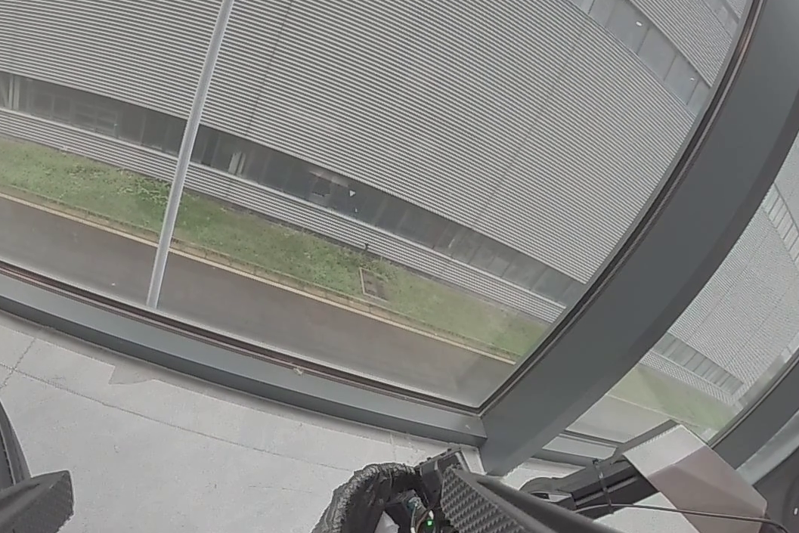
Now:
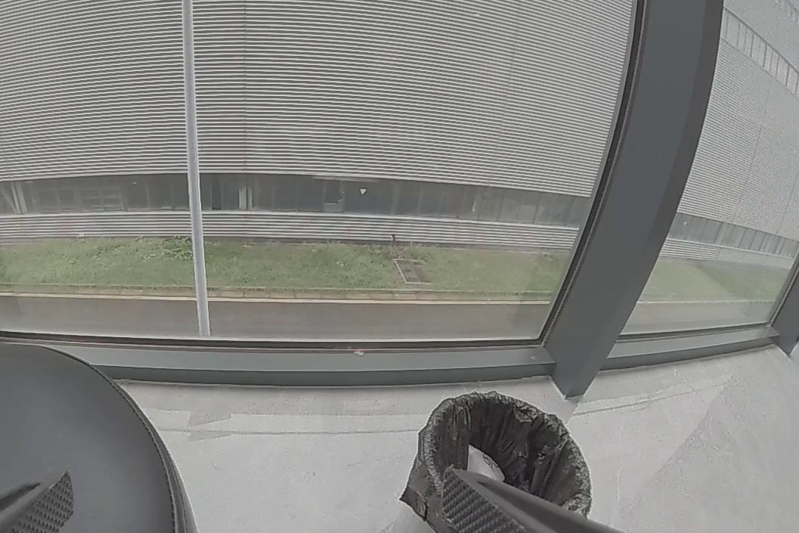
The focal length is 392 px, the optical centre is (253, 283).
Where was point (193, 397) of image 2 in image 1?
[116, 366]
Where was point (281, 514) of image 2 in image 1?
[170, 520]
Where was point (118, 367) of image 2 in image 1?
[48, 313]
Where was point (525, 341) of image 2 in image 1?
[465, 407]
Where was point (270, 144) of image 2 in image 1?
[277, 130]
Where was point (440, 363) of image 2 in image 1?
[376, 405]
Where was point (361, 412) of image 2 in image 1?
[282, 433]
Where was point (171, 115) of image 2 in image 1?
[190, 59]
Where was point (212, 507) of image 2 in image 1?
[101, 493]
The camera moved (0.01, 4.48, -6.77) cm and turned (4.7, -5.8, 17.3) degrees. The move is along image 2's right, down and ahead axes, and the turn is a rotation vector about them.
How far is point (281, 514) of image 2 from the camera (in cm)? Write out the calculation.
Same point in image 1: (170, 520)
Lens distortion: too large to triangulate
Depth ≈ 58.2 cm
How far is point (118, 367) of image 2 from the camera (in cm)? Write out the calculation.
Same point in image 1: (48, 313)
Lens distortion: too large to triangulate
Depth ≈ 81.5 cm
